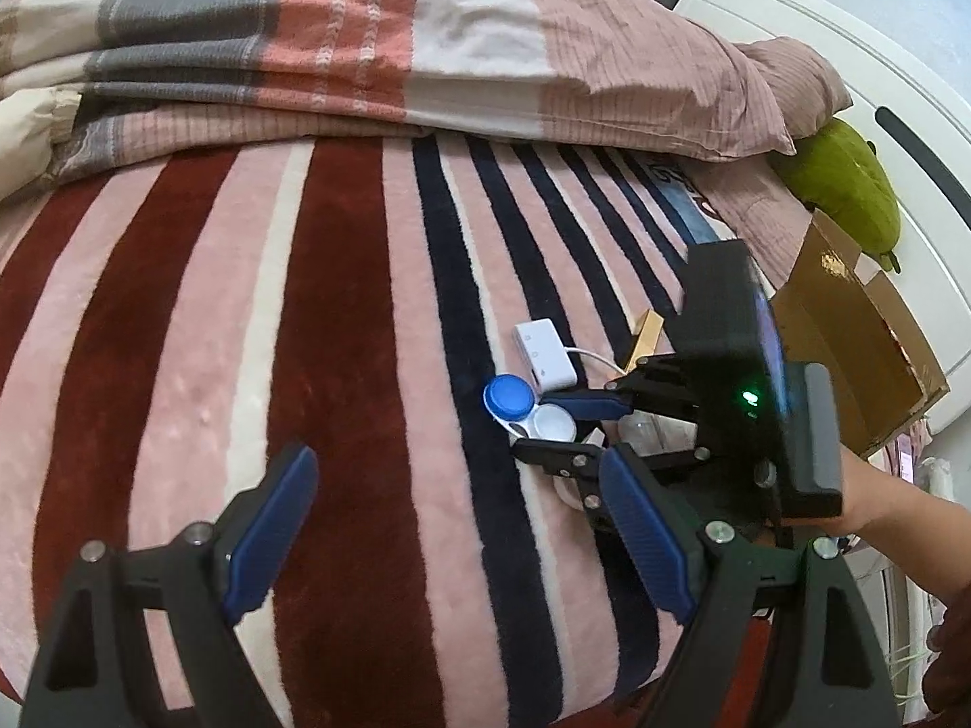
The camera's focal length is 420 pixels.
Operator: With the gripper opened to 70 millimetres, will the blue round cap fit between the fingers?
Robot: Yes
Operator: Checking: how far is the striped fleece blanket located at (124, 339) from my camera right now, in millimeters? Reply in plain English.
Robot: I'd say 200 millimetres.
